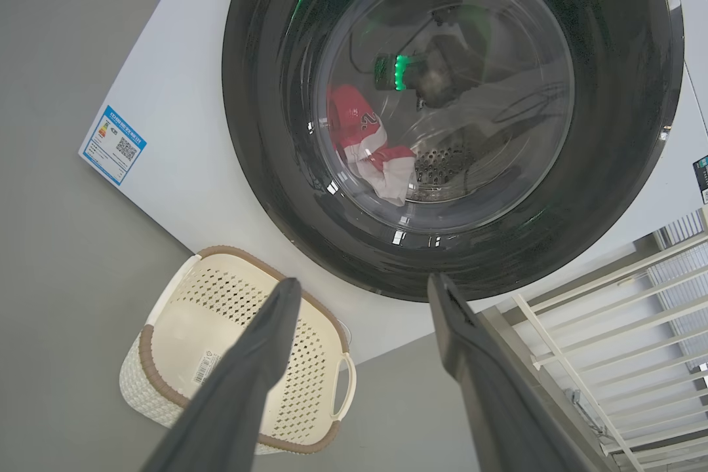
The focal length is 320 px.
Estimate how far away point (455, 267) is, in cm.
40.8
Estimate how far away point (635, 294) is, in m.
1.249
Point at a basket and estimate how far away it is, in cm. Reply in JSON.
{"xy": [217, 309], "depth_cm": 50.3}
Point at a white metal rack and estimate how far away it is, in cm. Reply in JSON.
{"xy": [644, 328], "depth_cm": 129.6}
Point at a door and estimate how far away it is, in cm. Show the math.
Position in the image: (269, 164)
Opposite edges: (236, 151), (661, 151)
Span in the image = 661 - 236 = 425 px
True span ≈ 44.3 cm
Depth = focal length * true span / span in the image = 320 * 44.3 / 425 = 33.4 cm
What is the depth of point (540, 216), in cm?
36.7
